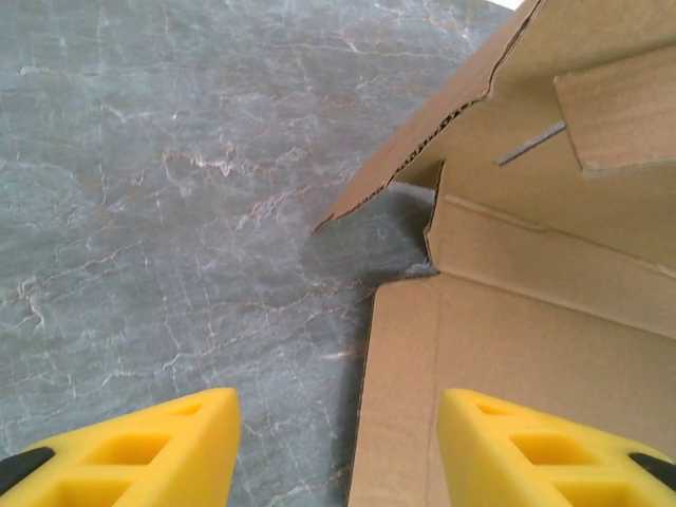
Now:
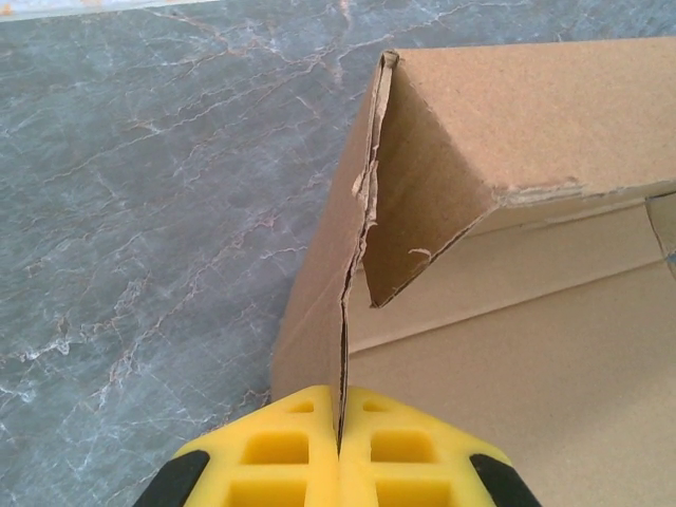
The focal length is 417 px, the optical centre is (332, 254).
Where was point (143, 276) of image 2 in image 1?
[305, 148]
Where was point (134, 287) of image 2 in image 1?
[296, 153]
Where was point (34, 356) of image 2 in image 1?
[201, 164]
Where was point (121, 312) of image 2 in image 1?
[279, 166]
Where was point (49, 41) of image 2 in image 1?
out of view
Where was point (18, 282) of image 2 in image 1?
[210, 104]
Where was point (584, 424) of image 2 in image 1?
hidden
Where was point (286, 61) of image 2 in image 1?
[472, 49]
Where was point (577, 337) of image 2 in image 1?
[652, 383]
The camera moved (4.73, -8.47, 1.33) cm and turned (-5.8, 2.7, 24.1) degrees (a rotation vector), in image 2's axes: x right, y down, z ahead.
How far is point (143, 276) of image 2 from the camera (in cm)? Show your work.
Match in image 1: (305, 148)
Lens distortion: small
Corrected for the turn = (305, 148) rotated by (5.8, -2.7, -24.1) degrees = (233, 128)
Shift in y = 128 - 276 = -148 px
Pixels from centre = 128 - 254 = -126 px
Depth = (focal length · move down - pixels from centre · move ahead) / shift = (417 · (-8.47) - (-126) · 1.33) / (-148) = (-3531.99 - (-167.58)) / (-148) = -3364.41 / (-148) = 22.7 cm
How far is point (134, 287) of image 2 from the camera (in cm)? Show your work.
Match in image 1: (296, 153)
Lens distortion: small
Corrected for the turn = (296, 153) rotated by (5.8, -2.7, -24.1) degrees = (227, 136)
Shift in y = 136 - 287 = -151 px
Pixels from centre = 136 - 254 = -118 px
Depth = (focal length · move down - pixels from centre · move ahead) / shift = (417 · (-8.47) - (-118) · 1.33) / (-151) = (-3531.99 - (-156.94)) / (-151) = -3375.05 / (-151) = 22.4 cm
